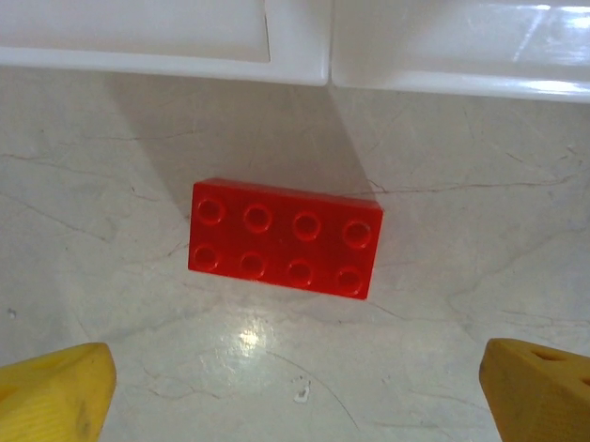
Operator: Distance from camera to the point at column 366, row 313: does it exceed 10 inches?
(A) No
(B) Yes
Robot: (A)
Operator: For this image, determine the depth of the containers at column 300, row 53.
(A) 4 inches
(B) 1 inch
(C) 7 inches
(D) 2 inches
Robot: (A)
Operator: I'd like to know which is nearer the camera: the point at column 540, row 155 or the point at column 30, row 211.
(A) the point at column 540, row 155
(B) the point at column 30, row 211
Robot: (A)
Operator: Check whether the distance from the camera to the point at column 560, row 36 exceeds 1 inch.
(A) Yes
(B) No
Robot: (A)
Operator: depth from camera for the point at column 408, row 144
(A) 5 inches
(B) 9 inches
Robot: (A)
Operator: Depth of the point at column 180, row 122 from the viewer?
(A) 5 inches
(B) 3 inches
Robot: (A)
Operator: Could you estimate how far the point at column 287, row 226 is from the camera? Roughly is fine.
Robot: 5 inches
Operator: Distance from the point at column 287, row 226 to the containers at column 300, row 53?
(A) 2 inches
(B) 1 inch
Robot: (A)
